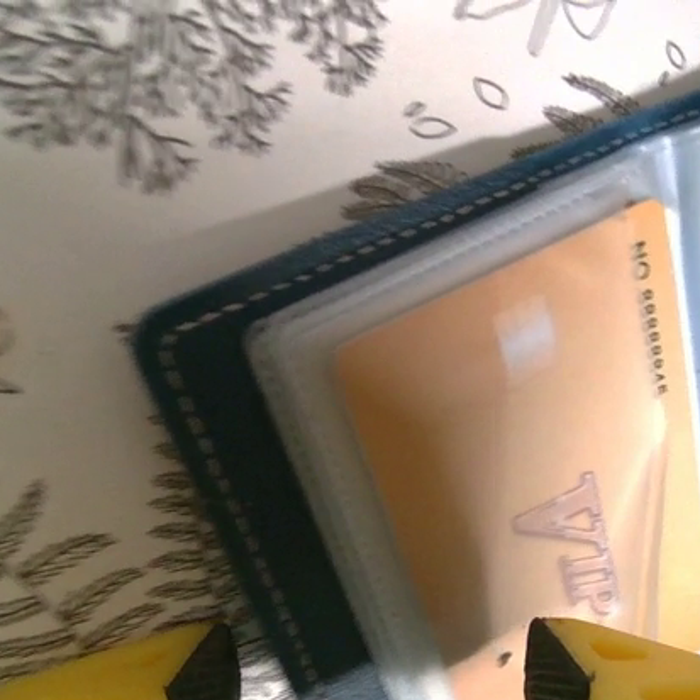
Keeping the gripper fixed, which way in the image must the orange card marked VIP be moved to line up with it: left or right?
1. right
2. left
2
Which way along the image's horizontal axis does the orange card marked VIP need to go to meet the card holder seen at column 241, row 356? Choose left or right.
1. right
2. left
2
